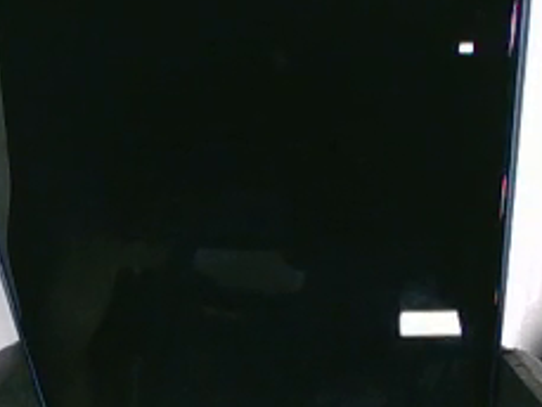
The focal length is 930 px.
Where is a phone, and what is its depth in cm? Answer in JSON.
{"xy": [235, 79], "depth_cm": 11.2}
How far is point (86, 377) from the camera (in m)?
0.14
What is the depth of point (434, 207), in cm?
12.1
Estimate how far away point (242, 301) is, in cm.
13.2
